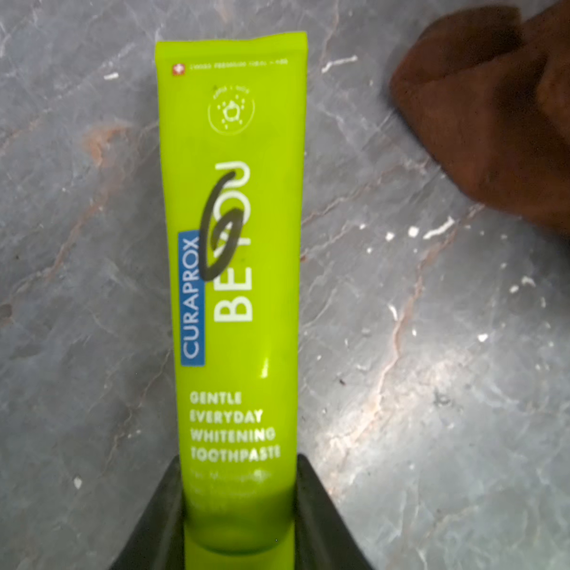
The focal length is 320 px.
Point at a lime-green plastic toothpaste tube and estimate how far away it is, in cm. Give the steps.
Location: (232, 88)
Edge pixels: (171, 300), (297, 300)
Size in the image = 297 - 171 = 126 px
True size ≈ 3.3 cm
Distance from the camera = focal length × true size / size in the image = 320 × 3.3 / 126 = 8.4 cm
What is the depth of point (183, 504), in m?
0.077
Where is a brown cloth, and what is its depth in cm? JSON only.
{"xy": [549, 108], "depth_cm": 10.8}
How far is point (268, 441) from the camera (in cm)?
7.5
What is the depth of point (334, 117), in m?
0.128
